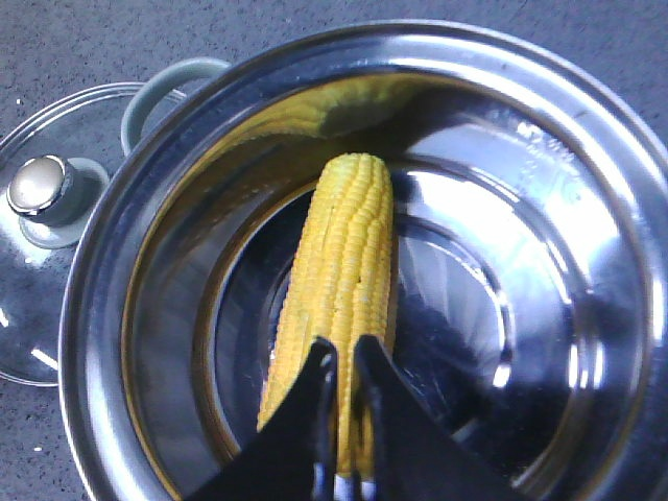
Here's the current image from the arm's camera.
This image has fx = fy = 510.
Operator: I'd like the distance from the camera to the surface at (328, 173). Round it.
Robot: 26 centimeters
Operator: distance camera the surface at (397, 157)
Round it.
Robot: 27 centimeters
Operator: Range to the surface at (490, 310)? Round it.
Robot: 26 centimeters
